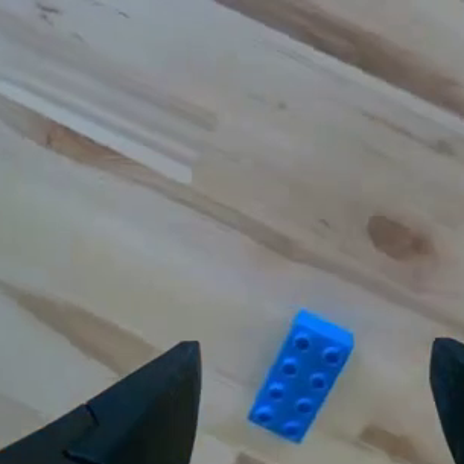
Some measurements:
Q: Please tell me how long the oblong blue studded plastic brick at column 317, row 347 is.
A) 66 mm B) 98 mm
A: A) 66 mm
Q: is the oblong blue studded plastic brick at column 317, row 347 thinner than 20 mm across
A) No B) Yes
A: A) No
Q: Tell me the distance between the camera and the oblong blue studded plastic brick at column 317, row 347.
A) 249 mm B) 139 mm
A: A) 249 mm
